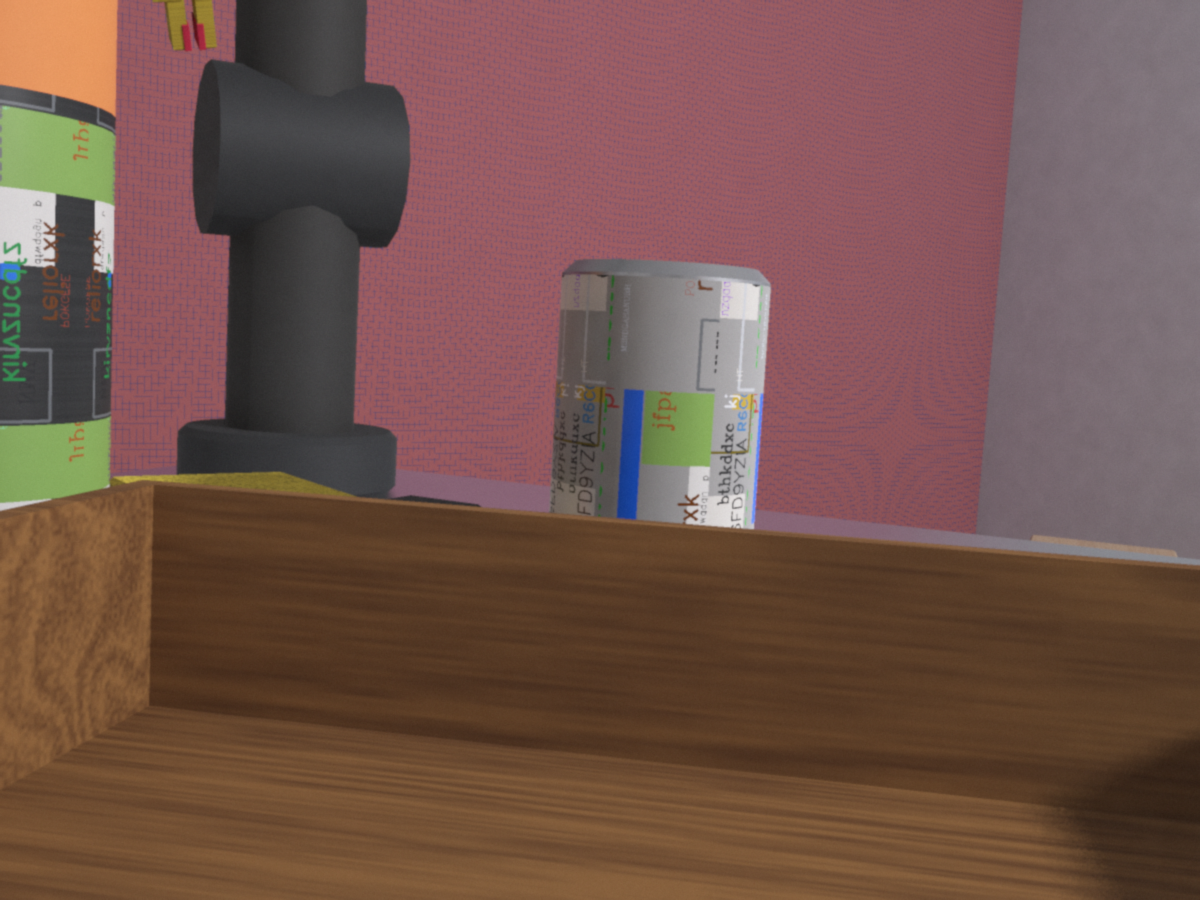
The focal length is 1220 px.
What is the Euclidean distance between the spot at (546, 283) and the can near (659, 391)? Round it.
Answer:
286 cm
What is the Euclidean distance between the spot at (459, 670) and the spot at (310, 498)? Round it.
Answer:
5 cm
What is the Euclidean distance between the spot at (470, 462) and the spot at (1120, 573)? Round it.
Answer:
290 cm
What is the Euclidean distance between the spot at (929, 704) and the spot at (1090, 355)? Round it.
Answer:
386 cm
Is the spot at (929, 704) farther from the camera than the can near (659, 391), or is it the other way around?
Answer:
the can near (659, 391)
Nearer to camera: the spot at (1090, 355), or the spot at (546, 283)?
Answer:
the spot at (546, 283)
